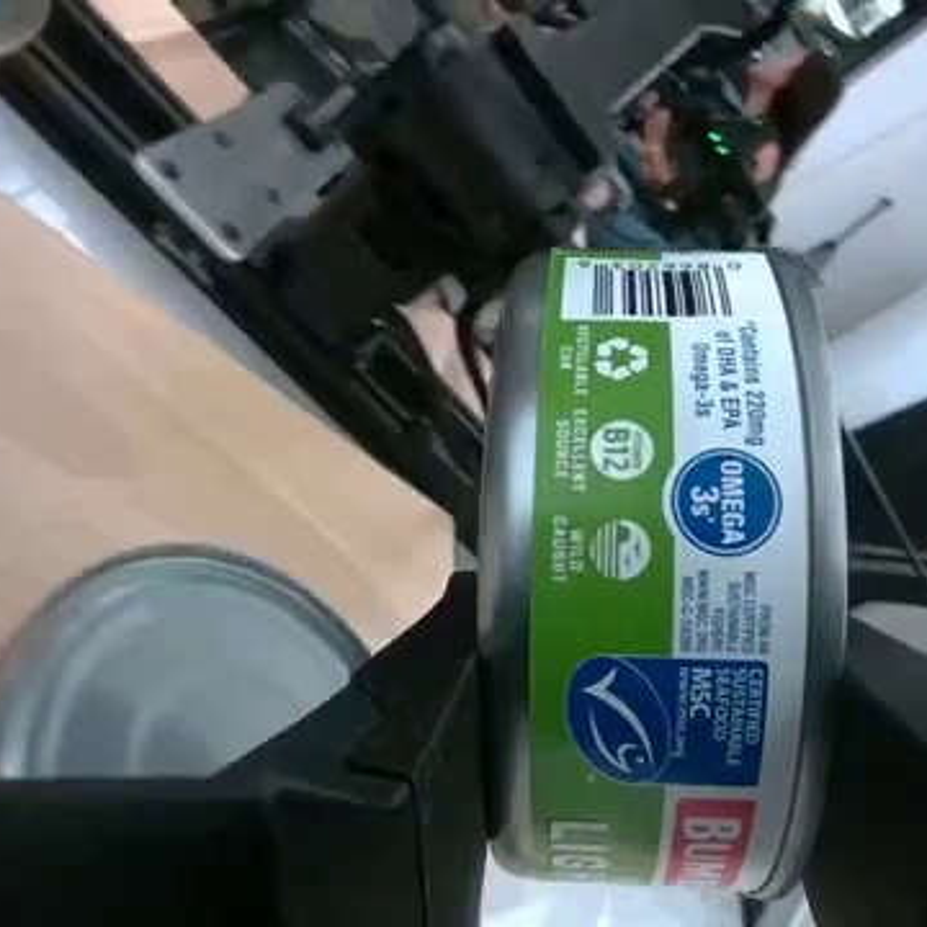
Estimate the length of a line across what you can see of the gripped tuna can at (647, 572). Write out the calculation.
Physical size ≈ 3.4 cm
Opposite edges: (482, 570), (843, 575)
Size in pixels = √((843 − 482)² + (575 − 570)²) = 361 px
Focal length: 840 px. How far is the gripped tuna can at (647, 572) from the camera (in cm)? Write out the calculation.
Depth = focal length × physical size / size in pixels = 840 × 3.4 / 361 = 7.9 cm
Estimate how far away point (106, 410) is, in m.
0.189
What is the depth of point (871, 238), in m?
3.830
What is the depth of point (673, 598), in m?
0.078
